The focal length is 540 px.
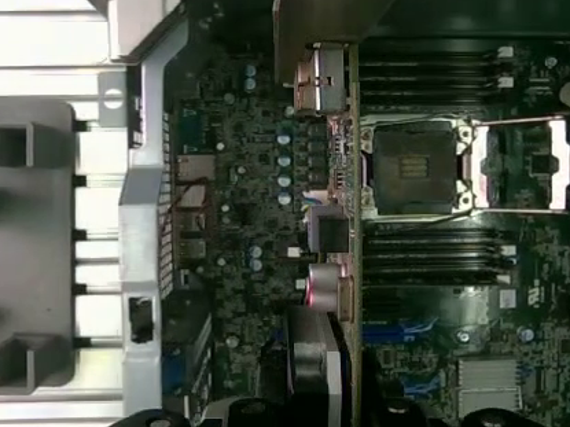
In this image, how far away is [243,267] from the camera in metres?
0.380

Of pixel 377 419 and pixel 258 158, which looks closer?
pixel 377 419

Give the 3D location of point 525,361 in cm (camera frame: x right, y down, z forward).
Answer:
(17.3, 10.7, 38.7)

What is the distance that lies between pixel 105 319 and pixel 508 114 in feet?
1.071

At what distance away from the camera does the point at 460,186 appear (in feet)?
1.238

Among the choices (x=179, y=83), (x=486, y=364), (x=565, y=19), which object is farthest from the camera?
(x=486, y=364)

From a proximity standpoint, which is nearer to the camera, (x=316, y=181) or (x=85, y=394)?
(x=316, y=181)

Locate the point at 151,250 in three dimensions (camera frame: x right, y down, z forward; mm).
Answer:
(-56, 16, 229)

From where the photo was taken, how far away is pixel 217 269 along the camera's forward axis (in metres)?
0.380

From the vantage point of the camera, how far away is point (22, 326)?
39.4 centimetres

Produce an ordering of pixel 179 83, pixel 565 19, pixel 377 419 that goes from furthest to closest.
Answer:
pixel 565 19 > pixel 179 83 > pixel 377 419

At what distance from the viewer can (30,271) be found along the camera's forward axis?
15.44 inches

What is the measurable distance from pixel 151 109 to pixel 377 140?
0.596 ft

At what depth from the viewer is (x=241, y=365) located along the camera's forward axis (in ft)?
1.260

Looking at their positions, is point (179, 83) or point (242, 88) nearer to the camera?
point (179, 83)

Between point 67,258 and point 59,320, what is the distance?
46mm

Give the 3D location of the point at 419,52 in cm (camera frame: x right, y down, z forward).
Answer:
(9.4, -11.2, 37.2)

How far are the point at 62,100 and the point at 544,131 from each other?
13.62 inches

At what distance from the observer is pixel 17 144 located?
368 mm

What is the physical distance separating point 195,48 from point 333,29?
0.621ft

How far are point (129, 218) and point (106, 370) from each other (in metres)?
0.218

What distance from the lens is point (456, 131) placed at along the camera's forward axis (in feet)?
1.225

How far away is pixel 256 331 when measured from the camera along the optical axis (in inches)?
15.11
